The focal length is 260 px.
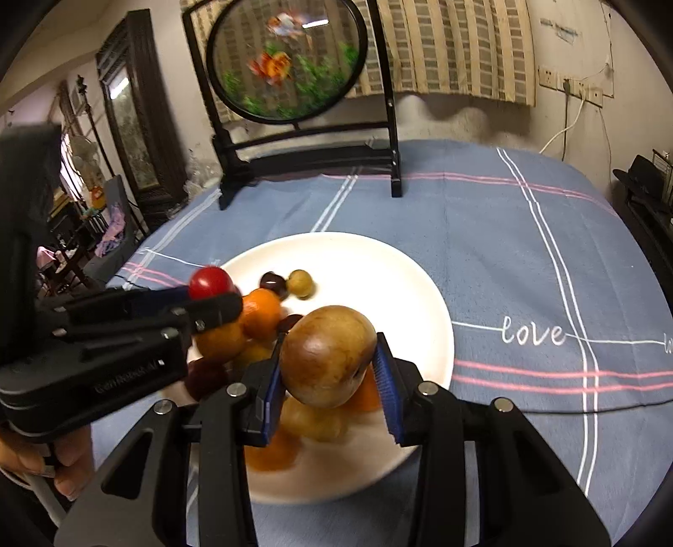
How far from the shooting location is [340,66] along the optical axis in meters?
0.315

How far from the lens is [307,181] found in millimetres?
472

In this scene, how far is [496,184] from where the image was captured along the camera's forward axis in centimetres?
33.8

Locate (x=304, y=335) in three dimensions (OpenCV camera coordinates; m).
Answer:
(-0.011, 0.024, 0.098)

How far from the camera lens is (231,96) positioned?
37.9cm

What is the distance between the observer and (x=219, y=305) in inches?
5.23

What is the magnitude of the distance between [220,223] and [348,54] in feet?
1.199

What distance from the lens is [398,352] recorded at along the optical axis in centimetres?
19.5

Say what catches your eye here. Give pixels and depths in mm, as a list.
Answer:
- larger brown-gold egg-shaped fruit (329, 357): 93 mm

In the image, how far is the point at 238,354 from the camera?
0.588 feet

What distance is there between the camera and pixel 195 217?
0.461 meters

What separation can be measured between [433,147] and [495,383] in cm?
49.8

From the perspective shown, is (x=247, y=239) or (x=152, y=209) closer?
(x=247, y=239)

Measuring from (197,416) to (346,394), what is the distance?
0.195 feet

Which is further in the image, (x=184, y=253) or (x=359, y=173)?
(x=359, y=173)

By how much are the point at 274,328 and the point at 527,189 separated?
0.417 meters

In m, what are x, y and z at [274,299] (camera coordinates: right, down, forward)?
(-0.050, 0.021, 0.217)
